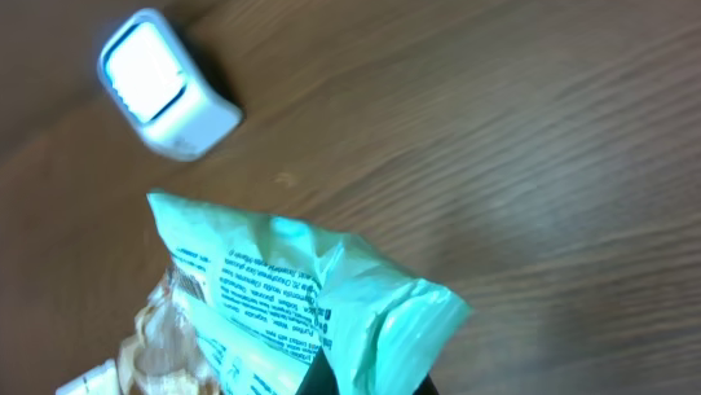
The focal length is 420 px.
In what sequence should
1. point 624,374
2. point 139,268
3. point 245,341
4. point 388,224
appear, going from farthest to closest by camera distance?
1. point 139,268
2. point 388,224
3. point 624,374
4. point 245,341

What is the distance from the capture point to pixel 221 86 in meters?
0.49

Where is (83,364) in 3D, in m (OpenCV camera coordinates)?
(-0.345, 0.216, 0.547)

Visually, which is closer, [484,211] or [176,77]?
[484,211]

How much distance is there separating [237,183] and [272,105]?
0.09 m

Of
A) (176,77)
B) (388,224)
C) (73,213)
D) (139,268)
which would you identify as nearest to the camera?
(388,224)

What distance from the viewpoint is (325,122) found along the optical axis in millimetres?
420

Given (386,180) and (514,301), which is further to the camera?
(386,180)

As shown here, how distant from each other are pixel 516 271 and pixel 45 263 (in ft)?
2.06

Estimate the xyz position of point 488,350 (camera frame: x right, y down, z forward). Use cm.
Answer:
(11.1, 12.3, 33.0)

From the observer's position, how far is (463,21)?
36.7cm

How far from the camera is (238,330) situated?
113mm

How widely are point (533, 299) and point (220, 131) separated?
352mm

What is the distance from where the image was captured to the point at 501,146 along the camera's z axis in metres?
0.34

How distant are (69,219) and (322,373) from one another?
64.2 cm

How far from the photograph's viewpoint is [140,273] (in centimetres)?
51.7

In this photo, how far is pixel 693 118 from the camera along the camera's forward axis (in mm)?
285

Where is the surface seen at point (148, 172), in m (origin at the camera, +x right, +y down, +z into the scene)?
(-0.249, -0.030, 0.527)

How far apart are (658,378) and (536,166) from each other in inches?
6.79

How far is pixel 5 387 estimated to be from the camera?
61.7cm

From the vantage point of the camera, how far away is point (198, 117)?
43.1 cm

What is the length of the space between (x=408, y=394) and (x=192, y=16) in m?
0.55
